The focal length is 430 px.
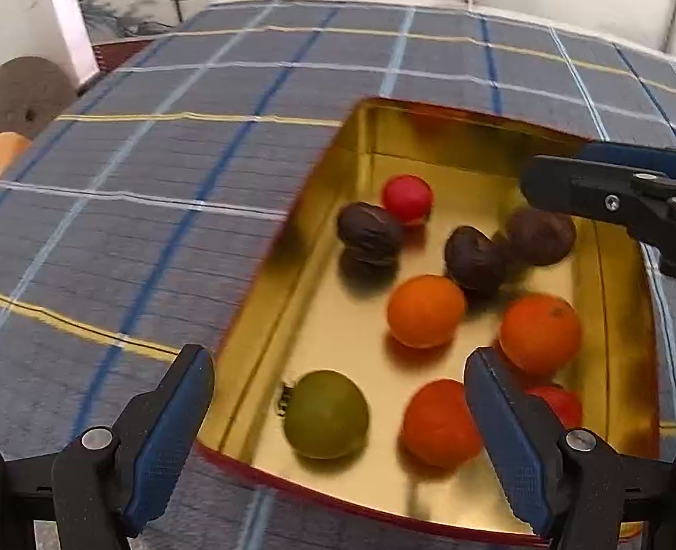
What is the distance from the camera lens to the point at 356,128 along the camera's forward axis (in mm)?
266

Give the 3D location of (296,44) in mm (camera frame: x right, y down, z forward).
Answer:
(-48, -261, 442)

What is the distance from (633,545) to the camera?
0.442ft

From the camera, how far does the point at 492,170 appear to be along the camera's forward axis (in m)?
0.28

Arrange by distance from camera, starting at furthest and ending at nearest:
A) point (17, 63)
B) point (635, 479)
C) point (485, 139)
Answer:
point (17, 63)
point (485, 139)
point (635, 479)

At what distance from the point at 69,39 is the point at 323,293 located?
70.59 inches

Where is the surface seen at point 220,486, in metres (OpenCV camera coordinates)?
(-0.051, 0.094, 0.170)

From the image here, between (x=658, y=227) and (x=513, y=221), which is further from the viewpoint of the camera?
(x=513, y=221)

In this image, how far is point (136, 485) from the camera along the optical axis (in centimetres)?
6.5

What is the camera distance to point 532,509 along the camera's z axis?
6.7cm

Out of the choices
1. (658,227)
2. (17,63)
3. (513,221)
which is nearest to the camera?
(658,227)

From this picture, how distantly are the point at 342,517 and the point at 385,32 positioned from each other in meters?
0.49

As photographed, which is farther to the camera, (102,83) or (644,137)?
(102,83)

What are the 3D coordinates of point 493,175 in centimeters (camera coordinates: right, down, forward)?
(10.9, -6.8, 28.4)

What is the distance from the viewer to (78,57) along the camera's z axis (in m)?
1.38

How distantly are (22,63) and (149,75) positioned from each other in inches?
48.61

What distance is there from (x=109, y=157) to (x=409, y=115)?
0.25 m

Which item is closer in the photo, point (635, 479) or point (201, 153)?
point (635, 479)

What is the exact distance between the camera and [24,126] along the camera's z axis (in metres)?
1.18

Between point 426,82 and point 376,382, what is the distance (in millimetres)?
298

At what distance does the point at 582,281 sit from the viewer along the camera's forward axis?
228 mm

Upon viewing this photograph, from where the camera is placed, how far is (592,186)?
12.6cm

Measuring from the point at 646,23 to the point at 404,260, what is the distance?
3.147 feet
